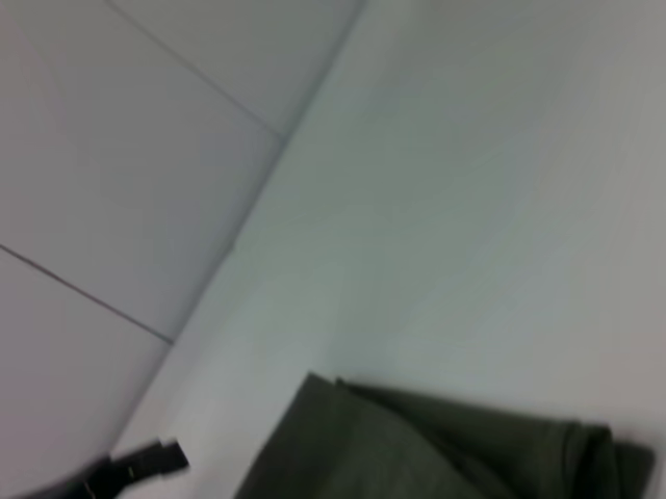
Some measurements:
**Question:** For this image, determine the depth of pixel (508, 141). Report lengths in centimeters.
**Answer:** That's 48.5 centimeters.

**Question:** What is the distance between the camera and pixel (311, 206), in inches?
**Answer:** 30.9 inches from the camera.

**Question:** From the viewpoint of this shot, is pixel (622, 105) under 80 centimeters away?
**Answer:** yes

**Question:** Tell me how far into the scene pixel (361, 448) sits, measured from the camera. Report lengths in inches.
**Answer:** Close to 15.6 inches.

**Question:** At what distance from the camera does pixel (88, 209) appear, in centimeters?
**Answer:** Estimated at 89.9 centimeters.

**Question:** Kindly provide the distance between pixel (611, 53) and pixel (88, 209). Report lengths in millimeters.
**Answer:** Roughly 712 millimeters.

